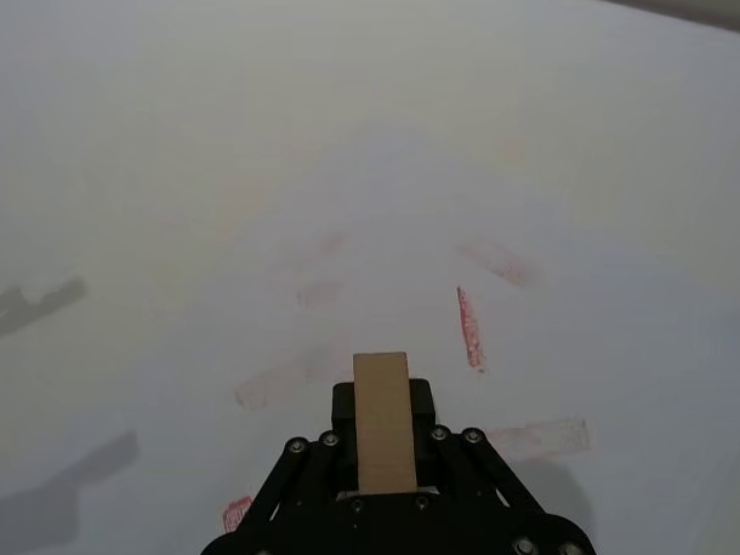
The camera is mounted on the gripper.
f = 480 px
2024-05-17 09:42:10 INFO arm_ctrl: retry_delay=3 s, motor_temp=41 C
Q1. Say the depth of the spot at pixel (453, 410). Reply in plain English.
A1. Roughly 7.4 in.

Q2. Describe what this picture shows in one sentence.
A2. A black robot gripper holds a tan rectangular block over a whitish surface marked with faded red smudges, with grey shadows on the left.

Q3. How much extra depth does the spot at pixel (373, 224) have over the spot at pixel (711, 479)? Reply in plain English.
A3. The spot at pixel (373, 224) sits 2.5 in further back.

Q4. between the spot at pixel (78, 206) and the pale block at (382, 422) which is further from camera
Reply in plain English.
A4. The spot at pixel (78, 206) is farther.

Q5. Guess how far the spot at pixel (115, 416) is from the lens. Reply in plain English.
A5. I'd say 8.0 in.

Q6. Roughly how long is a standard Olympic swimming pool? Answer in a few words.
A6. 50 metres long

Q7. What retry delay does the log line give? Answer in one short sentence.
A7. The retry delay is 3 s.

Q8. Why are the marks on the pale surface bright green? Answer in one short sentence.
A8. The marks aren't green; they are red or pinkish.

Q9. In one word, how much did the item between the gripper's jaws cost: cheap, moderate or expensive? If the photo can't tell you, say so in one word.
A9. Unknown

